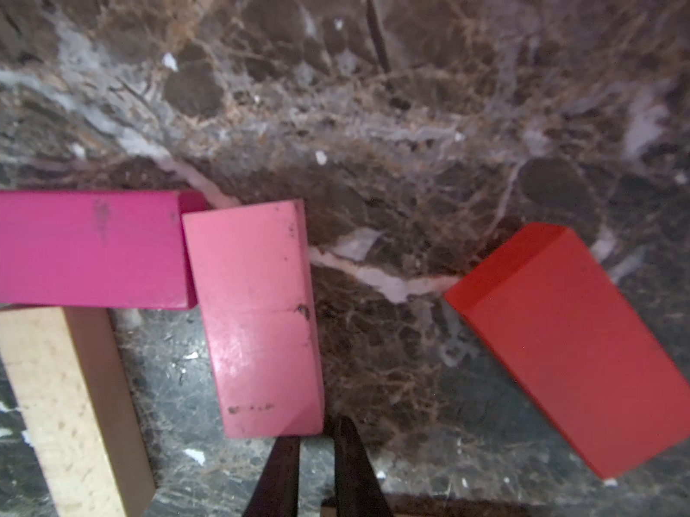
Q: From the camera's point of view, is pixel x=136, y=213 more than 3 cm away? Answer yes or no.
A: yes
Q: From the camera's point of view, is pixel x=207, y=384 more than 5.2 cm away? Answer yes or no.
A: yes
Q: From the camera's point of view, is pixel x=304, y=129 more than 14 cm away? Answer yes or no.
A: no
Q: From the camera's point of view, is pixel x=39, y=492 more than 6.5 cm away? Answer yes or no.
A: yes
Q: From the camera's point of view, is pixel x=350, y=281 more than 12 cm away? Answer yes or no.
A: no
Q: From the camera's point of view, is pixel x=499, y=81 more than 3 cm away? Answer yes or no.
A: yes
